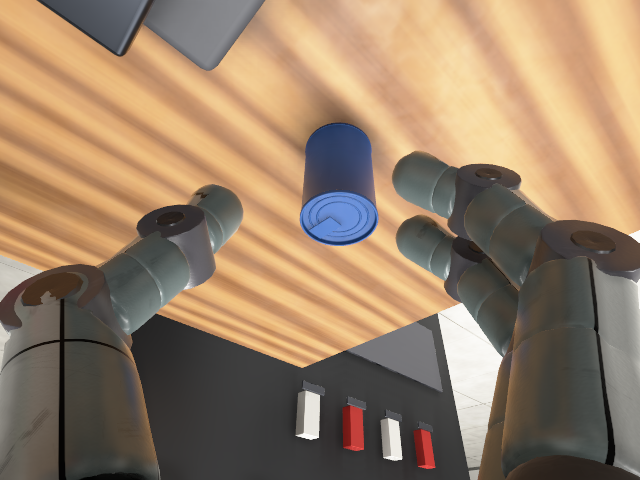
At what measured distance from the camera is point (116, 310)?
85 mm

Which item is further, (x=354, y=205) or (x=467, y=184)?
(x=354, y=205)

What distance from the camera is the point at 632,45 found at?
10.87 inches

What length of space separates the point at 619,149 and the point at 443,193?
346 mm

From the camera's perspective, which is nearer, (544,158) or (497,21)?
(497,21)

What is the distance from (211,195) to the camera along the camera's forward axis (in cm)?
11.8

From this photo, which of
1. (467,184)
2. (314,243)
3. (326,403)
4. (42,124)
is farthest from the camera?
(326,403)

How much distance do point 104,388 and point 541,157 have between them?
392 millimetres

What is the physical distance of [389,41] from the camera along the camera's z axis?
27.8 centimetres

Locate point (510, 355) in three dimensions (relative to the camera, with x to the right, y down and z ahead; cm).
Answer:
(4.2, 2.5, 8.4)

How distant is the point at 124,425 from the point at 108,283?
0.037 m

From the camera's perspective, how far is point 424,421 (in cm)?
128.5

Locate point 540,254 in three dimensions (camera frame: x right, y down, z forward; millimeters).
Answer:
(43, 3, 73)

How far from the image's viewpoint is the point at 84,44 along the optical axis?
0.286 m

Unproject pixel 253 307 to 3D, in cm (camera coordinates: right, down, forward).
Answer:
(-10.2, 10.3, 57.9)

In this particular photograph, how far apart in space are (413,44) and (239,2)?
0.431ft

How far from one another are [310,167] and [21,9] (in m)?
0.233

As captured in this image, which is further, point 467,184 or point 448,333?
point 448,333

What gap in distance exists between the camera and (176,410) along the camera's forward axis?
2.456 ft

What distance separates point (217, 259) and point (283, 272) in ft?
0.286

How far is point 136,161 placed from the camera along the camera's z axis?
1.213 ft

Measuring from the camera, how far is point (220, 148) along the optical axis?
0.355 meters

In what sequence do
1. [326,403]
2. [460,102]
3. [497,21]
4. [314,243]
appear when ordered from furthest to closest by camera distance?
1. [326,403]
2. [314,243]
3. [460,102]
4. [497,21]
